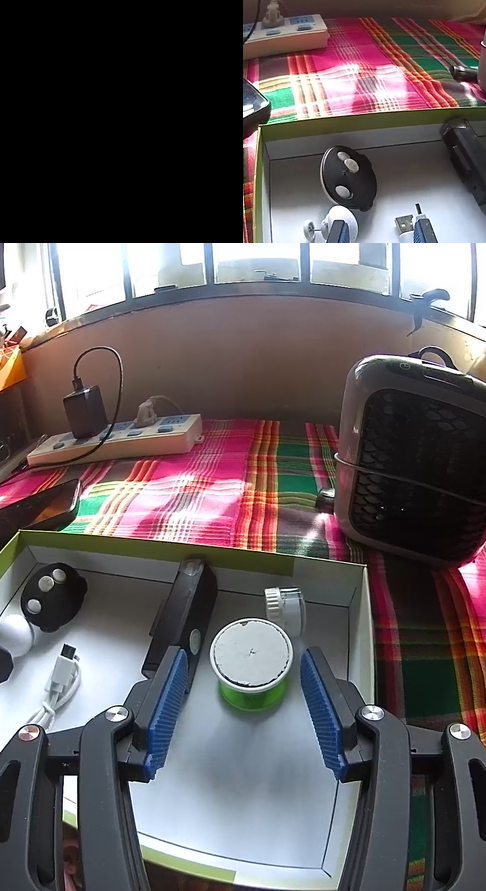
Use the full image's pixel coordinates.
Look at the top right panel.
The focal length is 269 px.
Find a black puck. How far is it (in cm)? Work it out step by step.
Location: (348, 178)
Endpoints: (320, 168), (377, 187)
Apparent span = √((377 - 320)² + (187 - 168)²) = 60 px
Actual span ≈ 3.9 cm
Depth = focal length · actual span / apparent span = 269 · 3.9 / 60 = 17.5 cm
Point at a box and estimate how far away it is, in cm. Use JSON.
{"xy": [258, 194], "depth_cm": 13.9}
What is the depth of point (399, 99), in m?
0.261
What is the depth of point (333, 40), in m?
0.347
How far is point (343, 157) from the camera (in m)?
0.171
